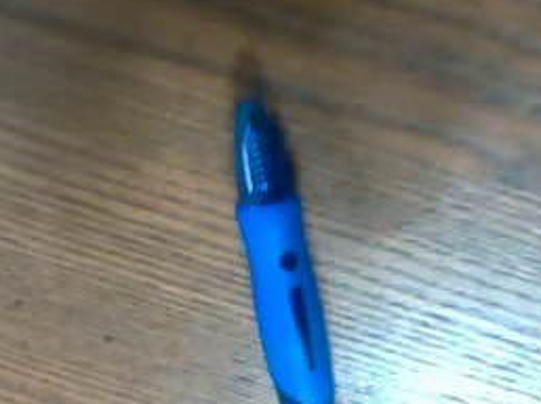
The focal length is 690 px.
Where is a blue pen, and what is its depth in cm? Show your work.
Location: (293, 337)
Opposite edges: (259, 329), (323, 318)
Size in pixels = √((323 - 259)² + (329 - 318)²) = 65 px
True size ≈ 1.1 cm
Distance from the camera = focal length × true size / size in pixels = 690 × 1.1 / 65 = 11.7 cm
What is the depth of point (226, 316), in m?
0.129
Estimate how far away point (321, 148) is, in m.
0.117
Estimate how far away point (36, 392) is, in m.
0.136
